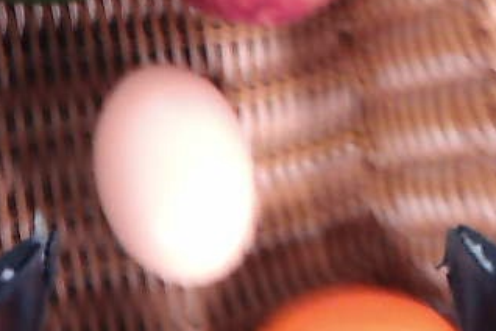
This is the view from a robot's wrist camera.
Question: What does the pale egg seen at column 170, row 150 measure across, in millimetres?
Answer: About 42 millimetres.

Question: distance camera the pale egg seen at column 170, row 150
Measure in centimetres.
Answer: About 18 centimetres.

